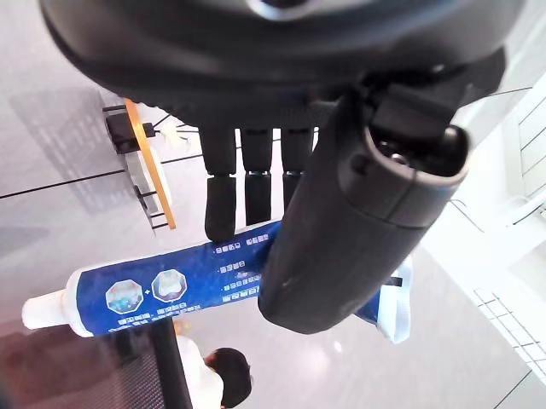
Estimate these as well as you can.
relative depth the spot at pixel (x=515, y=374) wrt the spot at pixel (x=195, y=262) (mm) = 1113
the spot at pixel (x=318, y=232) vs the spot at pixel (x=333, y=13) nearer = spot at pixel (x=333, y=13)
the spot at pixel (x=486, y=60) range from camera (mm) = 42
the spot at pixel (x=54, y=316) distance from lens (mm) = 105
